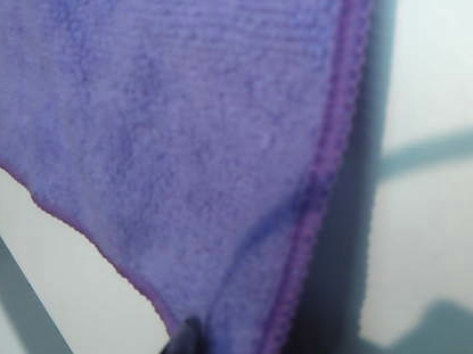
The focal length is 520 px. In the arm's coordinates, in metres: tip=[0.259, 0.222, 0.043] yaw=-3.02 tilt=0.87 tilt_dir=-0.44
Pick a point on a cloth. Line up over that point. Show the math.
Cloth: at (145, 50)
Going straight down, the gripper lands at: (261, 308)
Error right in the picture ~ -0.038 m
Error up in the picture ~ 0.049 m
Picture right, in the arm's axes = (cos(yaw), sin(yaw)) = (cos(-3.02), sin(-3.02)) = (-0.993, -0.121)
Picture up, in the arm's axes = (-sin(yaw), cos(yaw)) = (0.121, -0.993)
Move = error right * picture right + error up * picture up = -0.038 * (-0.993, -0.121) + 0.049 * (0.121, -0.993) = (0.044, -0.044) m
Goal = tip + move = (0.259, 0.222) + (0.044, -0.044) = (0.303, 0.178) m
Length of the move = sqrt(0.044**2 + (-0.044)**2) = 0.062 m
Lined up already (within 0.02 m)? 0.062 >= 0.02, so no
